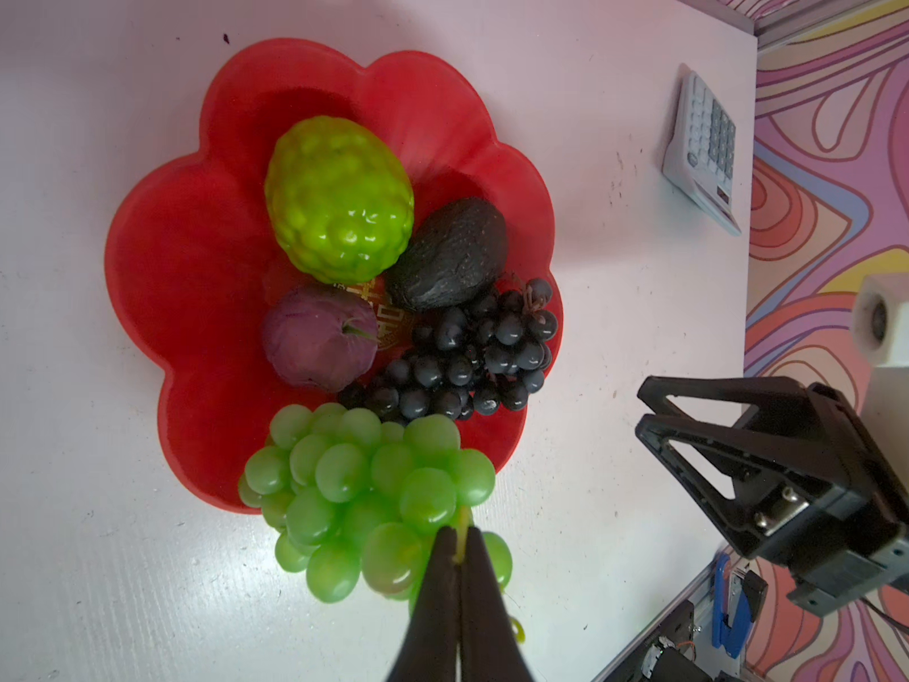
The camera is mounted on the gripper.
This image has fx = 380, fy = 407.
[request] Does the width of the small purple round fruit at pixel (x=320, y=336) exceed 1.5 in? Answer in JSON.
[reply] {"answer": true}
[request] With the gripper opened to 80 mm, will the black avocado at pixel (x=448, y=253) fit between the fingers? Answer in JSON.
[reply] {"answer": true}
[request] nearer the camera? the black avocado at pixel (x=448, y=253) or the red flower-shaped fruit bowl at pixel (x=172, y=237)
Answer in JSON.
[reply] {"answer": "red flower-shaped fruit bowl"}
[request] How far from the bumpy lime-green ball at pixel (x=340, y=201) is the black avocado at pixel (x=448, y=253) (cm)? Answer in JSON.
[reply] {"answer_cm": 7.3}
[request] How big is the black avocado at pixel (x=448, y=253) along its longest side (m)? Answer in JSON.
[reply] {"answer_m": 0.086}
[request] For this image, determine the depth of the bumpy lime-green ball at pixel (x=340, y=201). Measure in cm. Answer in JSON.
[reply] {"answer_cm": 17.3}
